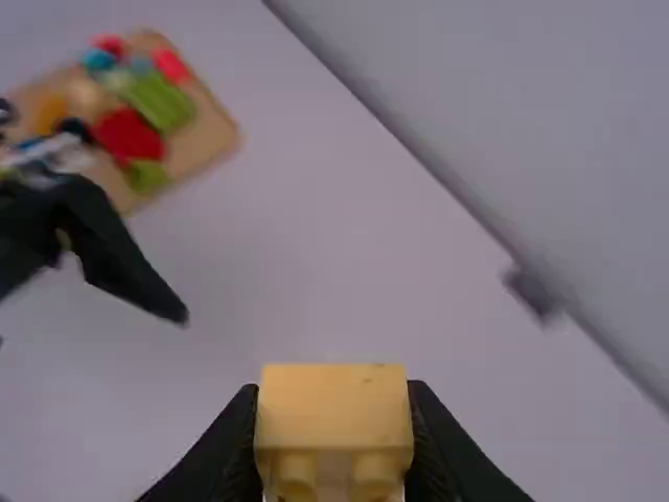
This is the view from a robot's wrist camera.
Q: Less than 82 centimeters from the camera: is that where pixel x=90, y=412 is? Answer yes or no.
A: yes
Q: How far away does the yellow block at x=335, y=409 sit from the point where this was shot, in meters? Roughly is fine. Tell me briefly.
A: In camera coordinates, the yellow block at x=335, y=409 has a depth of 0.08 meters.
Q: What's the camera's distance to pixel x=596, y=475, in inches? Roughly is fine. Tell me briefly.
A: Pixel x=596, y=475 sits 14 inches from the camera.
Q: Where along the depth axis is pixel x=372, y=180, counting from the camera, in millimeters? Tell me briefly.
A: Seen from the camera, pixel x=372, y=180 lies at a depth of 494 millimeters.
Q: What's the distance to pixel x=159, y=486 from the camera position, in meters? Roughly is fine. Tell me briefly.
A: The depth of pixel x=159, y=486 is 0.05 meters.
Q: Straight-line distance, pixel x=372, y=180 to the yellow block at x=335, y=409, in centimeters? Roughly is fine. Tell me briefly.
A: Pixel x=372, y=180 and the yellow block at x=335, y=409 sit about 43 centimeters from each other.
